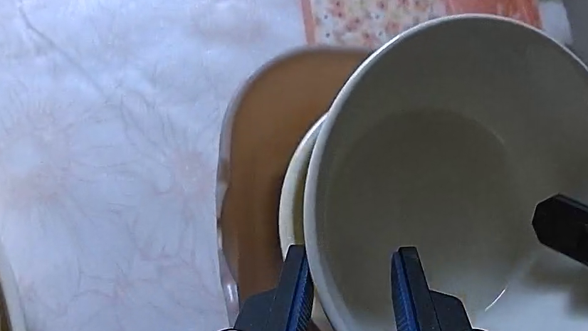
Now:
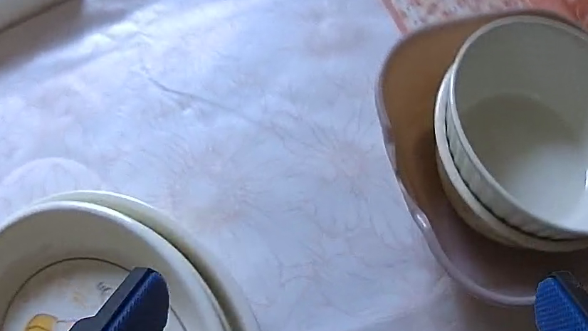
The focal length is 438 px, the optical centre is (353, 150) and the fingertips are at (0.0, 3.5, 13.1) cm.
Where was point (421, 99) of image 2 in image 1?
[297, 129]
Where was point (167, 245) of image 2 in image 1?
out of view
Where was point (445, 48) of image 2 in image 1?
[344, 73]
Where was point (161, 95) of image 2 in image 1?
[23, 32]
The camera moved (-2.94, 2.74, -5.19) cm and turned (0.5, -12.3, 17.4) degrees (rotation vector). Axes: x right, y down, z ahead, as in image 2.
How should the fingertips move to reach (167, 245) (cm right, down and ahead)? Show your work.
Same point in image 1: out of view, so can't triangulate
Depth by eye ≈ 21.5 cm
Right of the camera ≈ -9.9 cm
Down from the camera ≈ 5.1 cm
From the fingertips = (right, down, depth) - fingertips = (-9.9, 5.1, 21.5) - (0.0, 3.5, 13.1) = (-9.9, 1.6, 8.4) cm
Between the fingers? no
